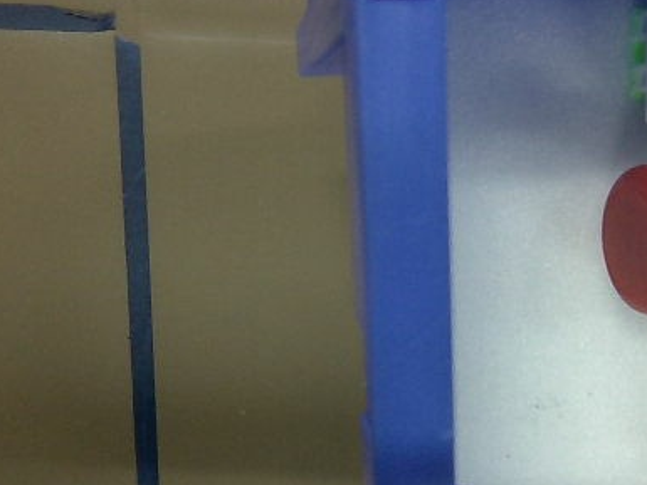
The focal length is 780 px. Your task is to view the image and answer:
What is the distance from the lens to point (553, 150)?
29.0cm

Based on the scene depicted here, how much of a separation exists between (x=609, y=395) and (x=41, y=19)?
0.280m

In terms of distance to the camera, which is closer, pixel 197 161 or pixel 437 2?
pixel 437 2

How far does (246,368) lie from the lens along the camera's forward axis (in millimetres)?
353

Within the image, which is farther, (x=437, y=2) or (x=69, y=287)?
(x=69, y=287)

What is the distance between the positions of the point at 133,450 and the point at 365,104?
1.010 feet

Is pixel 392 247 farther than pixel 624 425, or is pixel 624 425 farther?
pixel 624 425

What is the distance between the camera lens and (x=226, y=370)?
1.162ft

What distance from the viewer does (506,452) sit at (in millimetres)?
320

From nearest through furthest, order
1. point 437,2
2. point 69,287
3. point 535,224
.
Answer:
point 437,2
point 535,224
point 69,287

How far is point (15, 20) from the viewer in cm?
32.9

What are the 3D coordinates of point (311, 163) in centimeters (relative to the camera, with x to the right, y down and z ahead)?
(-0.5, -3.3, 33.1)

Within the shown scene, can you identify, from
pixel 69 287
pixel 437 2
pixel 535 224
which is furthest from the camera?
pixel 69 287

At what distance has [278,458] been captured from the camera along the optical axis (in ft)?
1.187

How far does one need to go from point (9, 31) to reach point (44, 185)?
0.212ft

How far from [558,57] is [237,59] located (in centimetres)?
12.9

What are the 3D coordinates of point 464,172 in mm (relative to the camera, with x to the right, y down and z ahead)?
(54, -27, 295)

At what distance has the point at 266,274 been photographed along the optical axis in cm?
34.3

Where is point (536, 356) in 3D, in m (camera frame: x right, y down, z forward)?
(0.087, 0.047, 0.311)

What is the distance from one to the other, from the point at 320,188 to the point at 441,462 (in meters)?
0.236

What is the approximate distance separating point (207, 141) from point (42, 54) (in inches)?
2.98

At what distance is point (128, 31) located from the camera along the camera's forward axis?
12.82 inches

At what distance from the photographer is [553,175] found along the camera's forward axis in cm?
29.2
